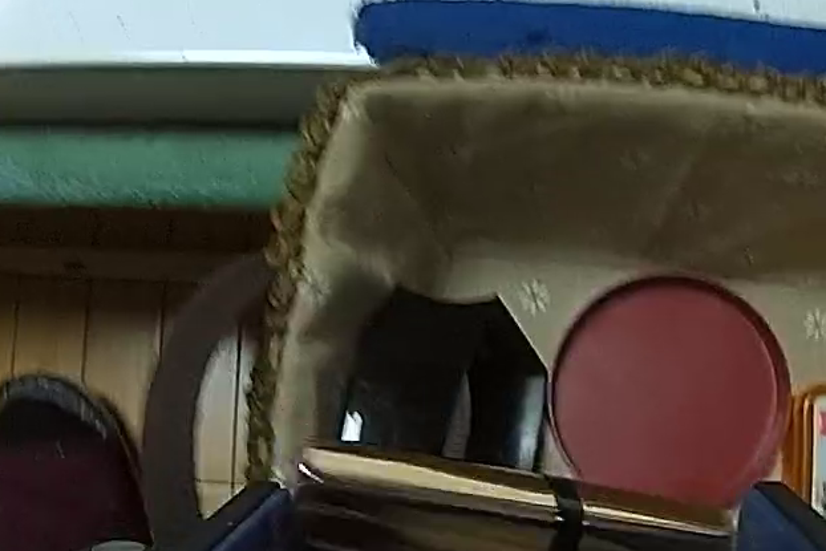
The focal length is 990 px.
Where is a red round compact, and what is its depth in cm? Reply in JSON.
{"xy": [665, 379], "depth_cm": 30.4}
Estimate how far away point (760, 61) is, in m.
0.27
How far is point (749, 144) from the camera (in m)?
0.24
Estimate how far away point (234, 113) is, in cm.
29.5
